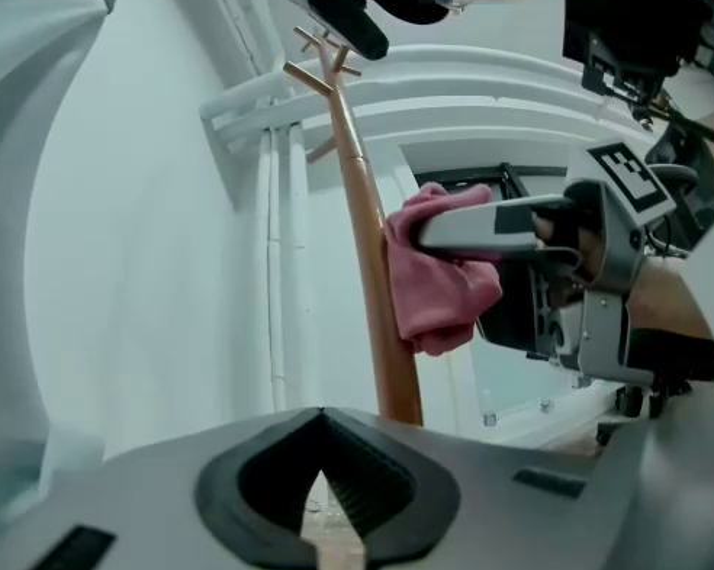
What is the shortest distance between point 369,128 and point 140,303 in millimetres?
1412

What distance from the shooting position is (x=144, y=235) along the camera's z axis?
1.642 ft

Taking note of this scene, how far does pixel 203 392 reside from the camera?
25.03 inches

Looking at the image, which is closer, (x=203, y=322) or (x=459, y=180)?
(x=203, y=322)

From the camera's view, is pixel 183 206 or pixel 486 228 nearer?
pixel 486 228

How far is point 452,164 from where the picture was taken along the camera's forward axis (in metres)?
1.363

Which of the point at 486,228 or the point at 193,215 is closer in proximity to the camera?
the point at 486,228

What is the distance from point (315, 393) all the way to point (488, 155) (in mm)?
1739

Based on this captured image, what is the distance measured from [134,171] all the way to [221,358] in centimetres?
79.5

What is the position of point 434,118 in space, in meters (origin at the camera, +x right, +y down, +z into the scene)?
(0.491, -0.997, 1.160)

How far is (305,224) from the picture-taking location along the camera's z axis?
85.4 centimetres

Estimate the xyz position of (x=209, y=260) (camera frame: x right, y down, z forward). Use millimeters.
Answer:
(-644, -123, 835)

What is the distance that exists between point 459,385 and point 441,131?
55.31 inches

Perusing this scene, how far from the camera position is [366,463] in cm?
6.9

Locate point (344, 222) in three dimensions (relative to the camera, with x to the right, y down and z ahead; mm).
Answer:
(-57, -311, 1078)

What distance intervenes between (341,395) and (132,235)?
928mm

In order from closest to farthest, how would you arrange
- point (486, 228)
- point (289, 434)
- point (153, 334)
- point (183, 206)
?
point (289, 434) → point (486, 228) → point (153, 334) → point (183, 206)

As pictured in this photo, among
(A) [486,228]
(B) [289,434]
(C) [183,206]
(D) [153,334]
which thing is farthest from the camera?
(C) [183,206]

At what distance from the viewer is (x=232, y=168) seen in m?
1.155

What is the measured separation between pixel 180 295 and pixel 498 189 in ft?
6.172

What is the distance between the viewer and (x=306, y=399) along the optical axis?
649 mm

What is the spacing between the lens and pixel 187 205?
2.408 feet

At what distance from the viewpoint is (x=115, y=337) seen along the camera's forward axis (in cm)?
35.1
